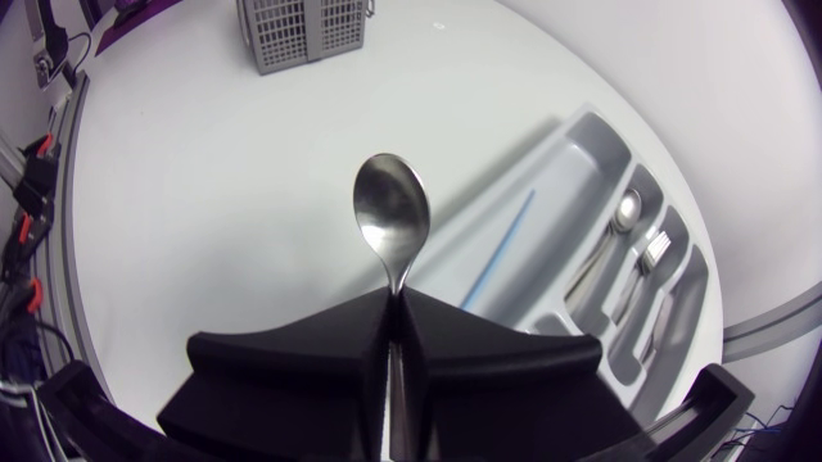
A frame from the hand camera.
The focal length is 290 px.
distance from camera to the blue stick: 24 centimeters.
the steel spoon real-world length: 4 centimeters.
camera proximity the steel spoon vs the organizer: The steel spoon.
